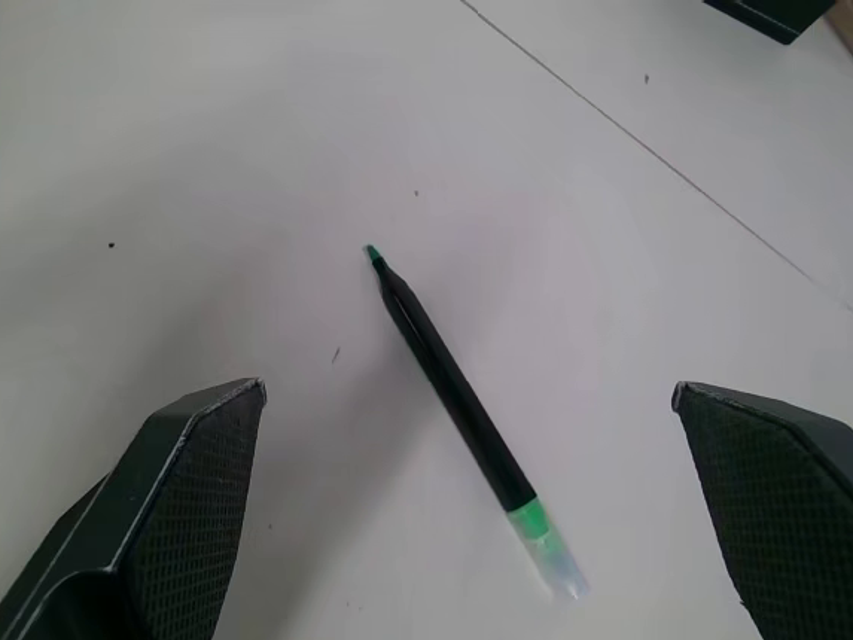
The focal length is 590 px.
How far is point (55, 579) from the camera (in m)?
0.055
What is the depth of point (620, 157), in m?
0.272
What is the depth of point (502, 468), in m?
0.173
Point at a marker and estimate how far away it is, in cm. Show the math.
Pixel: (536, 532)
Edges: (369, 246), (576, 599)
Size in the image = √((576 − 369)² + (599 − 246)²) = 409 px
Actual size ≈ 12.3 cm
Depth = focal length × actual size / size in the image = 590 × 12.3 / 409 = 17.7 cm
